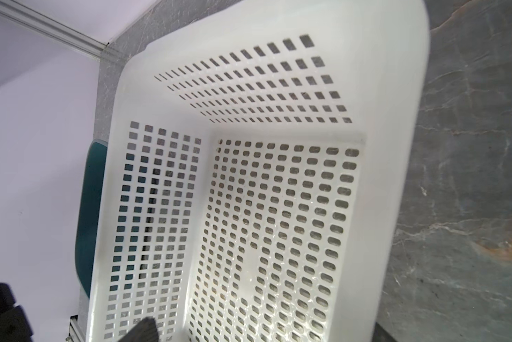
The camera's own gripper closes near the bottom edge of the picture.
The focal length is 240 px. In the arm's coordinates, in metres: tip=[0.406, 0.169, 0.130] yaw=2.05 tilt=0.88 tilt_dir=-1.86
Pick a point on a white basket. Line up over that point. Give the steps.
White basket: pixel (265, 112)
Going straight down, the gripper lands at: (352, 277)
Gap right in the picture ≈ -0.053 m
Gap up in the picture ≈ 0.127 m
Picture right, in the arm's axes = (cos(yaw), sin(yaw)) = (cos(2.05), sin(2.05)) = (-0.461, 0.887)
Picture up, in the arm's axes = (-sin(yaw), cos(yaw)) = (-0.887, -0.461)
Move = gap right × picture right + gap up × picture up = -0.053 × (-0.461, 0.887) + 0.127 × (-0.887, -0.461) = (-0.088, -0.106) m
Target = tip + move = (0.406, 0.169) + (-0.088, -0.106) = (0.318, 0.063) m
Length of the move = √((-0.088)² + (-0.106)²) = 0.138 m
Lined up before moving (within 0.02 m)? 0.138 ≥ 0.02, so no
